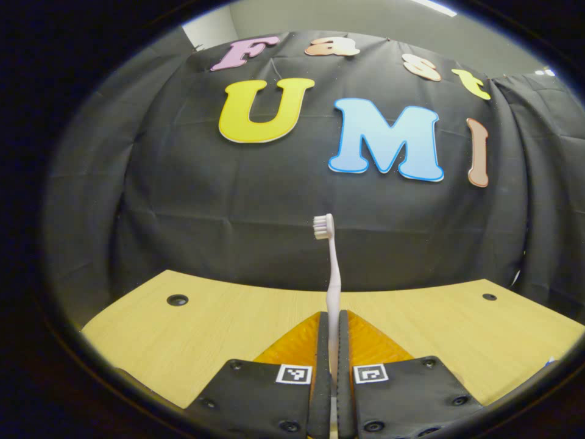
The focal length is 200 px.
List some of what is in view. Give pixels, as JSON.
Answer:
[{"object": "pale pink toothbrush", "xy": [334, 277]}]

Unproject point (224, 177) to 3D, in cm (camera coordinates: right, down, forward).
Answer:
(-22.6, -15.5, 60.1)

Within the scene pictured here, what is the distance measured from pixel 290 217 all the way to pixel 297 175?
144 mm

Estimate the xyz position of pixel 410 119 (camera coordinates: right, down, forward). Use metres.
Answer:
(0.379, -0.400, 0.493)

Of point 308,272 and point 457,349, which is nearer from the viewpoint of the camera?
point 457,349

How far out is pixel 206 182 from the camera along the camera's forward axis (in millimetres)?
605

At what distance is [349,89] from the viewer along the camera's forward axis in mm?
510

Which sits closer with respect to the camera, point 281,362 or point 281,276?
point 281,362

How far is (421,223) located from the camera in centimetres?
54.4

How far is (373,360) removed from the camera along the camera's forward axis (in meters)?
0.060

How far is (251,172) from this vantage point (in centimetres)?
59.2

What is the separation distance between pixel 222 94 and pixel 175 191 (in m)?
0.451

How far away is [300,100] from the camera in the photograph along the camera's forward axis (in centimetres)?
55.0

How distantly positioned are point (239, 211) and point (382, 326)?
1.751ft

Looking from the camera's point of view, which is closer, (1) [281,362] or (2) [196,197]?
(1) [281,362]

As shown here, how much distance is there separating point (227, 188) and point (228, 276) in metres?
0.327

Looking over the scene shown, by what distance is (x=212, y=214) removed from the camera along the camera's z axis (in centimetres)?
60.9

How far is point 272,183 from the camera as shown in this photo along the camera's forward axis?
0.589 metres
